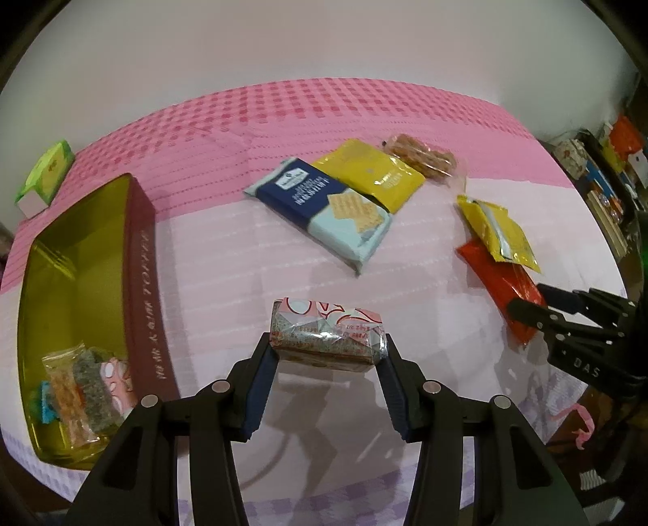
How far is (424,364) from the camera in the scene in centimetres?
15.6

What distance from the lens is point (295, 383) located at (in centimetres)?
14.7

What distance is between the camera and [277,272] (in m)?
0.180

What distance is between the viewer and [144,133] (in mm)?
270

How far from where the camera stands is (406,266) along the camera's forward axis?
190 millimetres

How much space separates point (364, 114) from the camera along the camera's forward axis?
0.960 ft

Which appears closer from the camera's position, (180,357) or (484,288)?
(180,357)

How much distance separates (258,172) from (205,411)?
21.8 centimetres

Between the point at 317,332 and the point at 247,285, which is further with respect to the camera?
the point at 247,285

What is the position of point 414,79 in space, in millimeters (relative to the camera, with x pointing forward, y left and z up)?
(376, -186, 404)

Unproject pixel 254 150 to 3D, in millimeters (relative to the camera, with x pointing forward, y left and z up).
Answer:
(241, 78, 135)

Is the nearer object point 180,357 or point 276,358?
point 276,358

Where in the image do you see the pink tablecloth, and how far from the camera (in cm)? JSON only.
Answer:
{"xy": [227, 259], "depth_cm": 18.3}

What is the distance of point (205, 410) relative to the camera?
63 millimetres

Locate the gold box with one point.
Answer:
(77, 227)

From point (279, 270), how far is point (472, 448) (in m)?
0.202

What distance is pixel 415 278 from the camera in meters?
0.186

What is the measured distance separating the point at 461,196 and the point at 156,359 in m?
0.295

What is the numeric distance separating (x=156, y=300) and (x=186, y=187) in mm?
125
